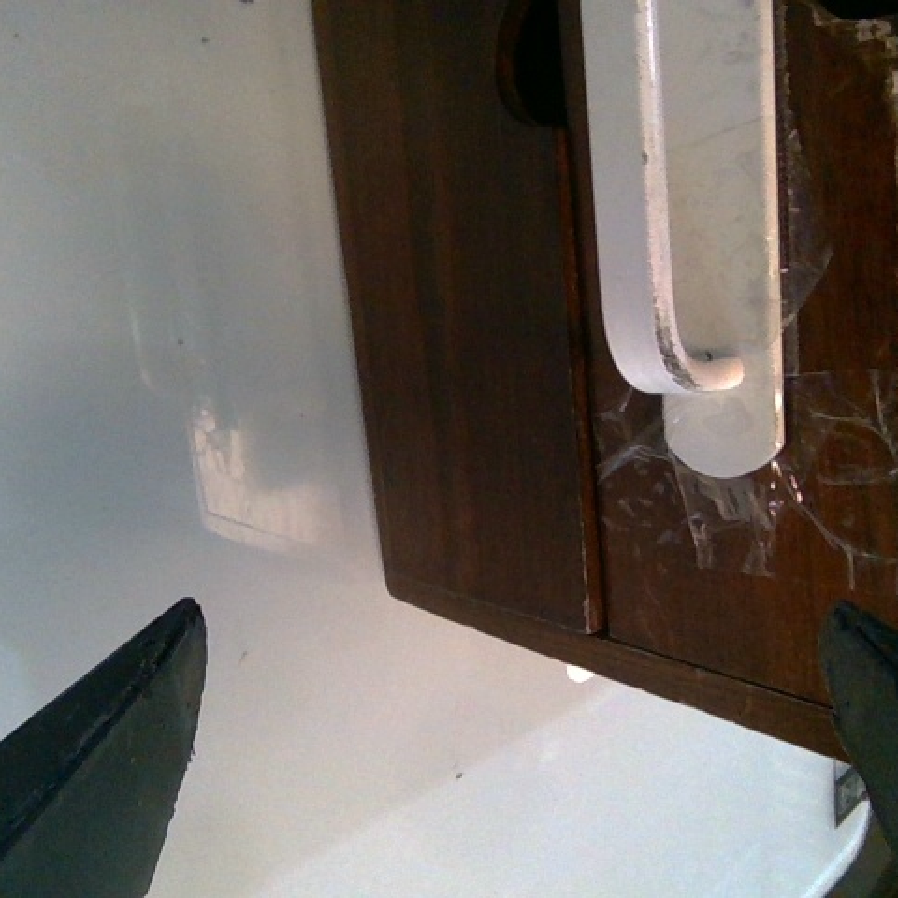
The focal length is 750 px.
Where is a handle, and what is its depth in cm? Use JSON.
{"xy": [678, 70], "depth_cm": 16.0}
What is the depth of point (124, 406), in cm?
24.0
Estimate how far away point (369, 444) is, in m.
0.292
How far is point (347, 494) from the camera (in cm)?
29.4
